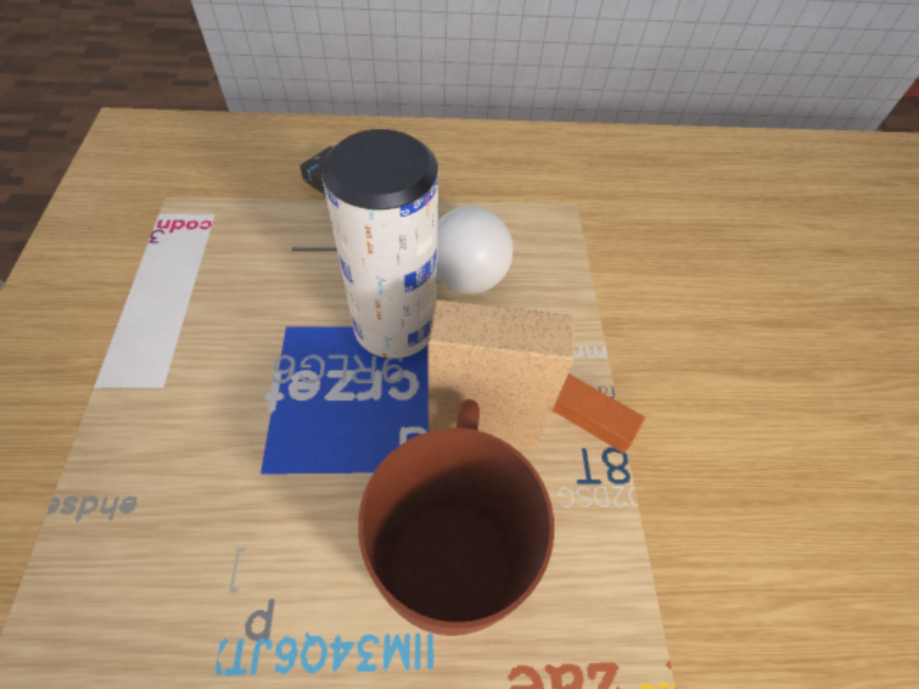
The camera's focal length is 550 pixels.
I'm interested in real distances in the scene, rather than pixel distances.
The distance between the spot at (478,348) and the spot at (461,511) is 106 mm.
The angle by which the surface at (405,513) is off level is 83 degrees.
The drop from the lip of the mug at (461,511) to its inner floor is 86 mm.
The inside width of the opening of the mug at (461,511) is 70 mm.
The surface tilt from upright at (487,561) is 90 degrees.
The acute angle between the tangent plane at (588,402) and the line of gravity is 90 degrees.
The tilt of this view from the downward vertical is 33 degrees.
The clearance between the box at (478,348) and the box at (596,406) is 6 mm.
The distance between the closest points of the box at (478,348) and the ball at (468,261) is 69 mm.
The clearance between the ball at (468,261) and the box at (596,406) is 71 mm.
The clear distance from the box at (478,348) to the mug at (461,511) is 4 mm.
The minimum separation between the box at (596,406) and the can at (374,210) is 80 mm.
